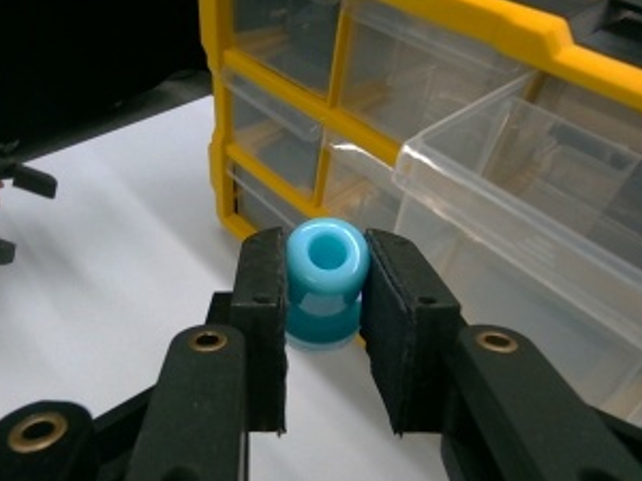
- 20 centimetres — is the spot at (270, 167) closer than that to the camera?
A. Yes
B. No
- B. No
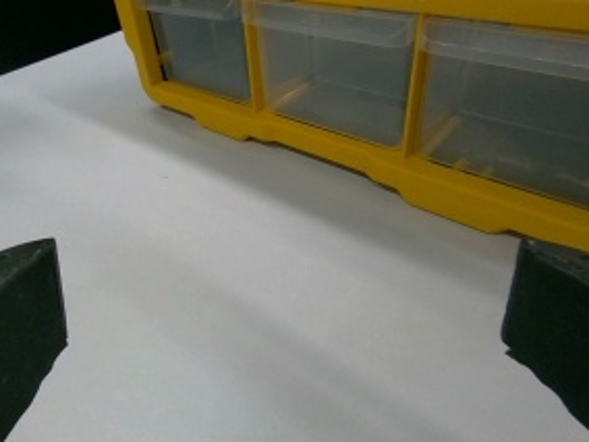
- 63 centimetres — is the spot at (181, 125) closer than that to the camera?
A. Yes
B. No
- A. Yes
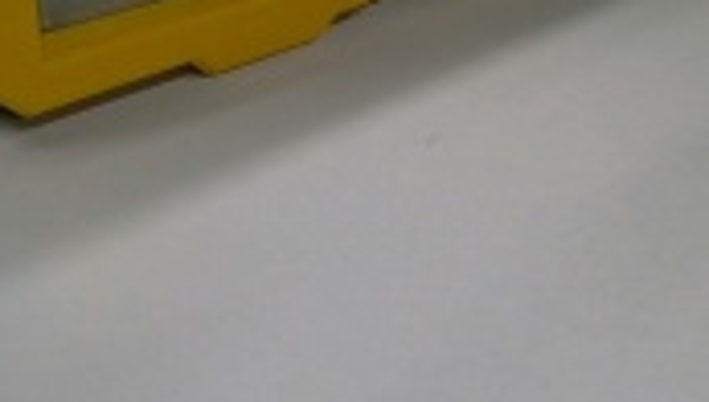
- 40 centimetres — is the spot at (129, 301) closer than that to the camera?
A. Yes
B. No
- A. Yes
